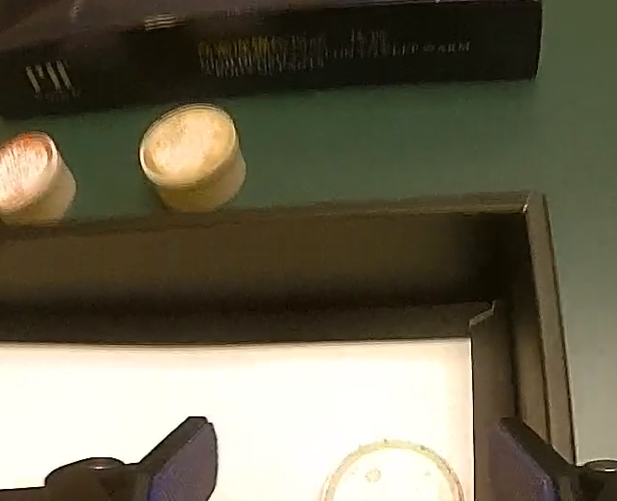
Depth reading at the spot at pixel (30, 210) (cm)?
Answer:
I'd estimate 27.9 centimetres.
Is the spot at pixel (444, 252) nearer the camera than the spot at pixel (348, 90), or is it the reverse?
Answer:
The spot at pixel (444, 252).
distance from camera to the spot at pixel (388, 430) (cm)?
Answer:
Depth: 21.7 centimetres.
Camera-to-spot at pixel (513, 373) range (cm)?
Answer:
Its depth is about 21.6 centimetres.
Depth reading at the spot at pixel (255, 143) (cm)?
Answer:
Looks like 29.8 centimetres.
